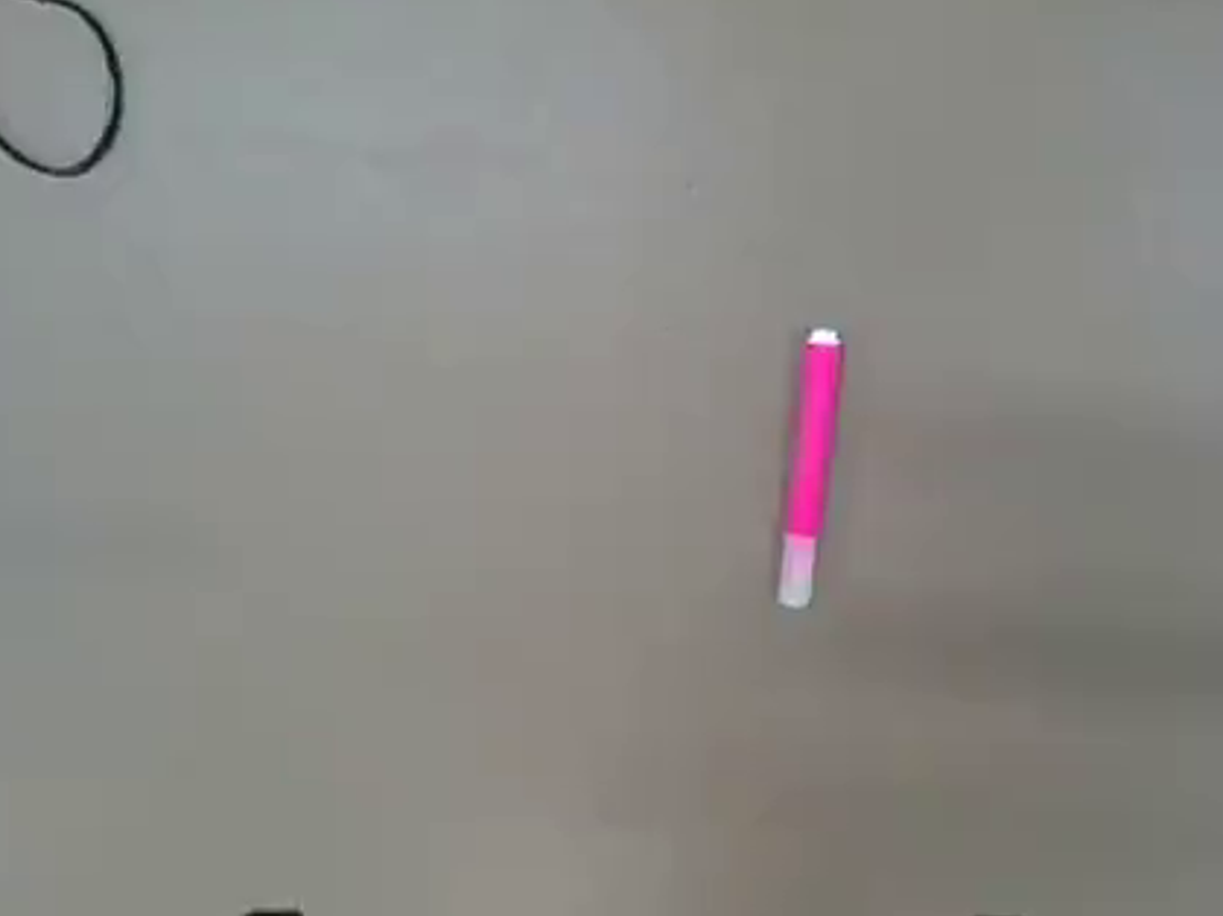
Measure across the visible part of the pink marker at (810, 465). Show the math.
True size ≈ 13.5 cm
Edges: (794, 608), (826, 327)
Apparent size = √((826 - 794)² + (608 - 327)²) = 283 px
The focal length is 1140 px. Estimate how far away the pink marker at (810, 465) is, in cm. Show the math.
Distance from the camera = focal length × true size / apparent size = 1140 × 13.5 / 283 = 54.4 cm
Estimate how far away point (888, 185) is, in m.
0.511
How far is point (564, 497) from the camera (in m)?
0.554
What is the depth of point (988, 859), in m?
0.597
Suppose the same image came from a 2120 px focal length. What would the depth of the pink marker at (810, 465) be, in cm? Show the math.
Distance from the camera = focal length × true size / apparent size = 2120 × 13.5 / 283 = 101.1 cm
